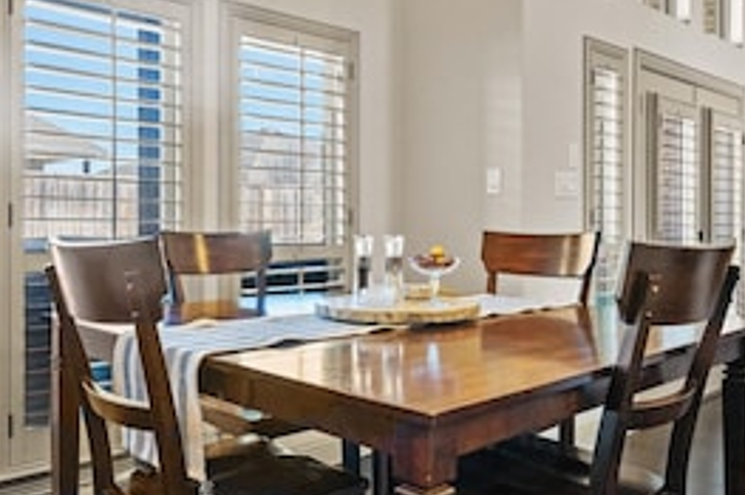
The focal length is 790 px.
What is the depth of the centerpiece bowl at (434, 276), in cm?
215.2
